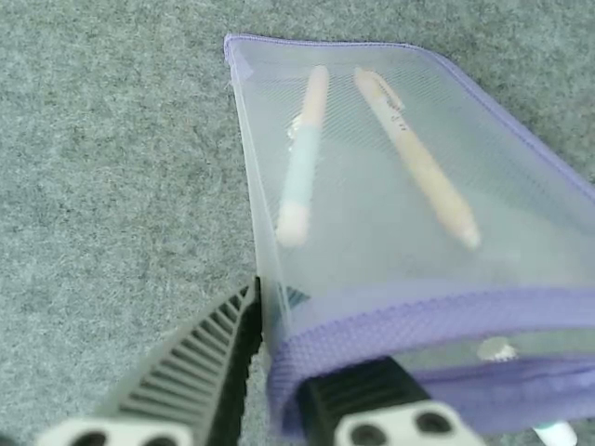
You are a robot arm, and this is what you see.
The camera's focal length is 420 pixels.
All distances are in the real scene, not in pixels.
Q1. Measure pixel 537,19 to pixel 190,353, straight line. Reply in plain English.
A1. About 0.295 meters apart.

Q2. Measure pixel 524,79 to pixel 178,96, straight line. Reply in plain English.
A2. About 0.218 meters apart.

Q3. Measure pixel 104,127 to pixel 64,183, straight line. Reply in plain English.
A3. About 0.040 meters apart.

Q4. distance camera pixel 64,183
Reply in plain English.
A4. Close to 0.249 meters.

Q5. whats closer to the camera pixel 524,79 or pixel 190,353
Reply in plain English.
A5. Pixel 190,353 is closest.

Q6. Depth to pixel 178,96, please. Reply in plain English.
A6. Somewhere near 0.252 meters.

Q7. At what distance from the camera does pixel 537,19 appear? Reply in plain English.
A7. 0.268 meters from the camera.

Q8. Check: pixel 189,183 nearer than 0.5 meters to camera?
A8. Yes

